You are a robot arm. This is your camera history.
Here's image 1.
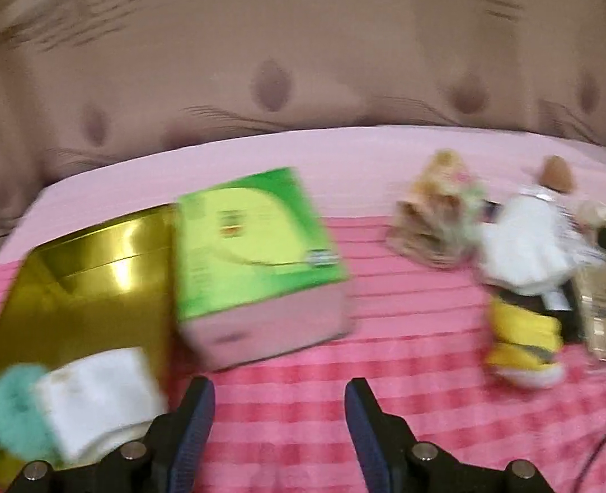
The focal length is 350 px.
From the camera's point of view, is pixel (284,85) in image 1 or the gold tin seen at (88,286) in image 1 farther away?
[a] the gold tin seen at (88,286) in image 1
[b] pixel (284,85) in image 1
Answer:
[b] pixel (284,85) in image 1
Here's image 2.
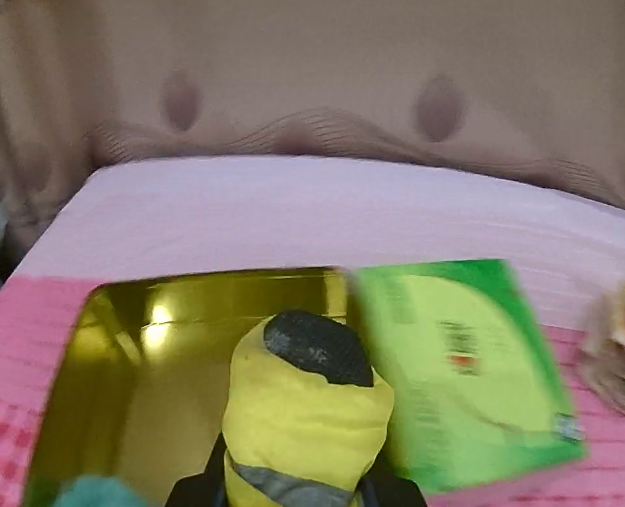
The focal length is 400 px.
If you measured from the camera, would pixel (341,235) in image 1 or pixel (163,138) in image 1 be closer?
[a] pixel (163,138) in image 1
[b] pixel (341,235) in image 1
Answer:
[b] pixel (341,235) in image 1
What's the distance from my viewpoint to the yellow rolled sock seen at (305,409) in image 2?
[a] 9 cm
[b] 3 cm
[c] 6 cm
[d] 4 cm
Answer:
[a] 9 cm
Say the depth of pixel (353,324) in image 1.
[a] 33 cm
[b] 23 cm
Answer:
[b] 23 cm
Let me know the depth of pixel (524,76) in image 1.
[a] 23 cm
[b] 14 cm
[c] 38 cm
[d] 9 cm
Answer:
[c] 38 cm
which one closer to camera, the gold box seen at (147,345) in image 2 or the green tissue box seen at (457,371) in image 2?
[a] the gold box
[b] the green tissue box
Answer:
[b] the green tissue box
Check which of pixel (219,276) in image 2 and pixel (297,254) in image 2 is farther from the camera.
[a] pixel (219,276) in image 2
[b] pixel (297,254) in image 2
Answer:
[b] pixel (297,254) in image 2
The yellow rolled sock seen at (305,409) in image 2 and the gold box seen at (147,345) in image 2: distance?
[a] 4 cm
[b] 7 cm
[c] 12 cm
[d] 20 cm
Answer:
[d] 20 cm
